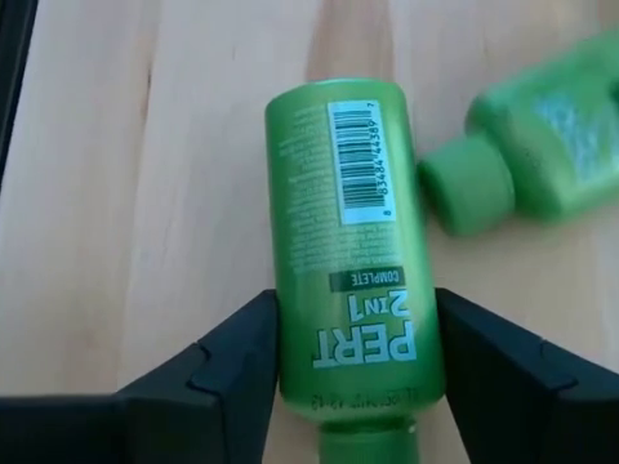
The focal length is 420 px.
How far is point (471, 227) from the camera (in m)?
0.100
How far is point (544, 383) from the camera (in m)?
0.060
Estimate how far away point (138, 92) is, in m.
0.137
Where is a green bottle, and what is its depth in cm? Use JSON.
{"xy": [347, 245], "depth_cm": 8.7}
